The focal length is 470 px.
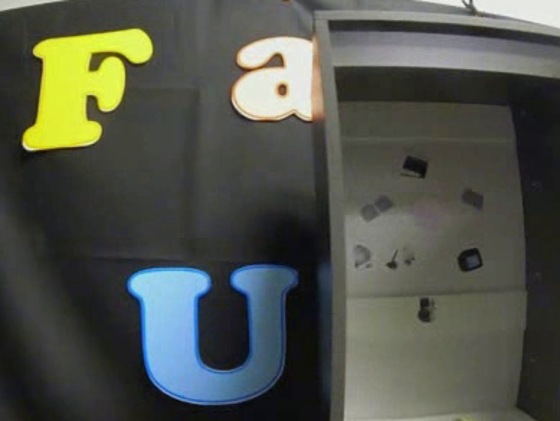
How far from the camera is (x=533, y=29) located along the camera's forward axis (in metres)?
0.54

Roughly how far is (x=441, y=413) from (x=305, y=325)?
0.33 metres

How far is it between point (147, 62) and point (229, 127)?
0.832 feet

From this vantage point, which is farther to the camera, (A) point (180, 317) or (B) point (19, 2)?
(B) point (19, 2)

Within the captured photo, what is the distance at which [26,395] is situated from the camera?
756 millimetres

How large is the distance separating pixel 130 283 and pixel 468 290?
0.63m

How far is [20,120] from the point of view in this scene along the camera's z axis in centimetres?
86.6

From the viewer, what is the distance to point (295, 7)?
996 mm

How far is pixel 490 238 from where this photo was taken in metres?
0.78

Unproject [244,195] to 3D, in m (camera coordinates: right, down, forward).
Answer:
(-0.071, -0.035, 0.913)

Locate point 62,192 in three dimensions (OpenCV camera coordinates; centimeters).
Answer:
(-43.7, -4.9, 85.8)

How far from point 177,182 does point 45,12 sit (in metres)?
0.62

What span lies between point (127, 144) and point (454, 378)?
80.8 cm

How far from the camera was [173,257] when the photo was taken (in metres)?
0.87

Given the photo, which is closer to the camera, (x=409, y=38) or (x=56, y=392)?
(x=409, y=38)

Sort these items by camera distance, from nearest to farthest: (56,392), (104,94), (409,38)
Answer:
(409,38) → (56,392) → (104,94)

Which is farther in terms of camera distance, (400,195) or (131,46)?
(131,46)

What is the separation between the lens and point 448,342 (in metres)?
0.74

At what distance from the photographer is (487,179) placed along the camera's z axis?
0.80 meters

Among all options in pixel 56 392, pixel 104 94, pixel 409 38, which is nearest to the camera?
pixel 409 38

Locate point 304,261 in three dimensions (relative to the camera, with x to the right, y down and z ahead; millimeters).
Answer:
(49, 114, 905)

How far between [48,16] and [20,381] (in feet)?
3.12

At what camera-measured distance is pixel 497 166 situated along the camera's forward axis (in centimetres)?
79.9
